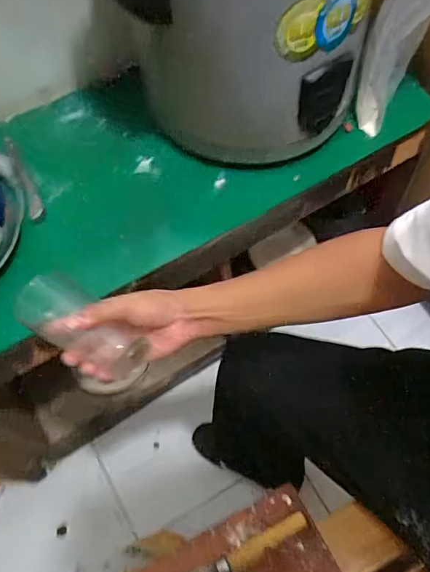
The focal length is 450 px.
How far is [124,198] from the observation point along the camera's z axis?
828 mm

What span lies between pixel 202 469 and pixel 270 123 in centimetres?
77.9

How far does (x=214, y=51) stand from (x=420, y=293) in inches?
16.56

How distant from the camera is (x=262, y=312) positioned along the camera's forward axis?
472 mm

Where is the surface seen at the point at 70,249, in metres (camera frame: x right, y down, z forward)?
(-0.245, -0.049, 0.864)

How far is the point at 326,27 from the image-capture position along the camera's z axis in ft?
2.049

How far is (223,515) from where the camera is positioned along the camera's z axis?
1.001 metres

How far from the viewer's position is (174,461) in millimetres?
1061

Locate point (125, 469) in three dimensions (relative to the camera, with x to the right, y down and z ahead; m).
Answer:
(-0.200, 0.446, 1.042)

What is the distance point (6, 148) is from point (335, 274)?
2.085 ft

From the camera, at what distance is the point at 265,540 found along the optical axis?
48.3 centimetres

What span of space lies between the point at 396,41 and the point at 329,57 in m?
0.158

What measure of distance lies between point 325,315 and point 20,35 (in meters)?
0.657

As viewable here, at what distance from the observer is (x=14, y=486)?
1059 millimetres

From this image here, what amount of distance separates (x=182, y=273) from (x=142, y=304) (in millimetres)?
291

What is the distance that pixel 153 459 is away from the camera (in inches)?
41.68

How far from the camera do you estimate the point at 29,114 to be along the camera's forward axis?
888mm

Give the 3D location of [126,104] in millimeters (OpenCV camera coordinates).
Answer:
(-141, -303, 874)
